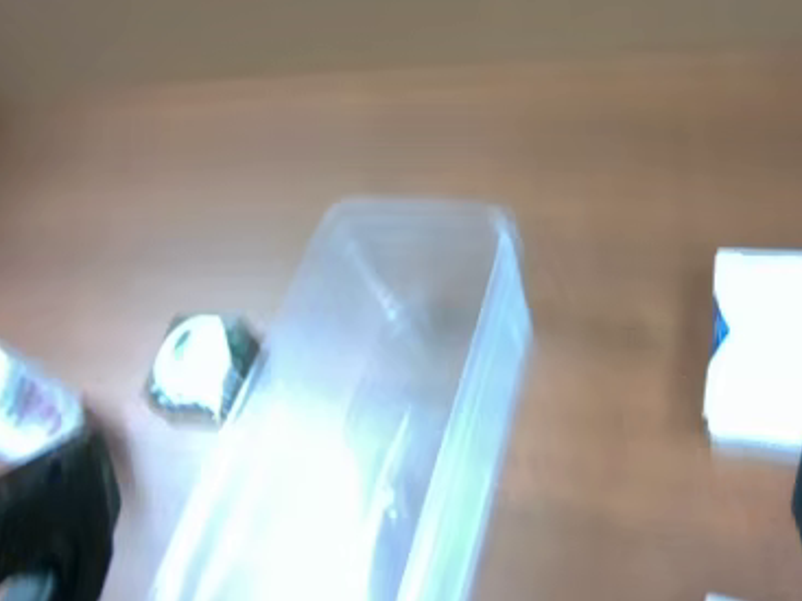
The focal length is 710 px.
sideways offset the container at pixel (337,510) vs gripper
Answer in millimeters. Left by 90 mm.
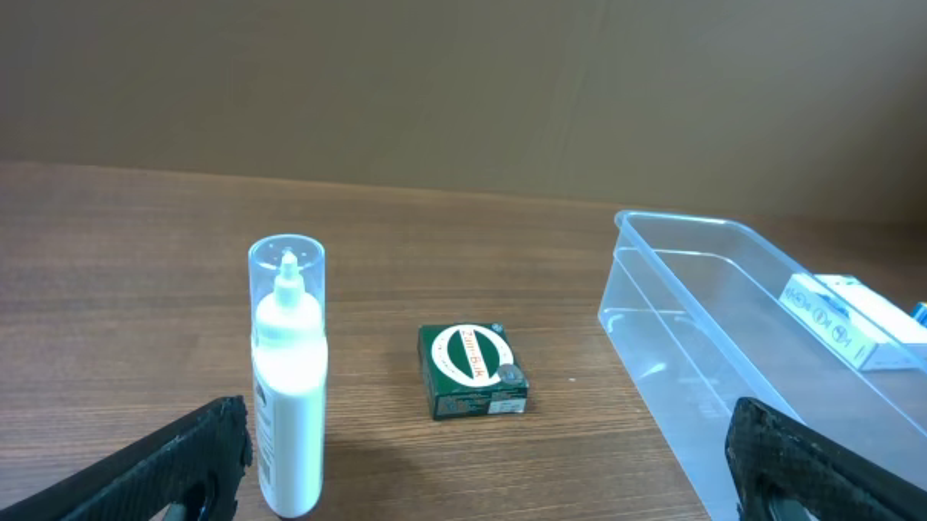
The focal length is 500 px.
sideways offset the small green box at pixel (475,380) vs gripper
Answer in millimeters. Left by 11 mm.
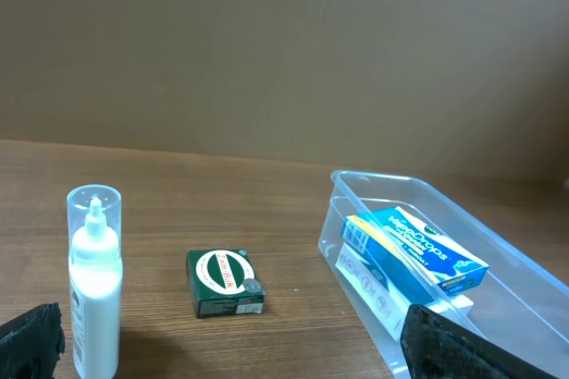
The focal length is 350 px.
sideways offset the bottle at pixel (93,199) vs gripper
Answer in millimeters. Left by 81 mm.
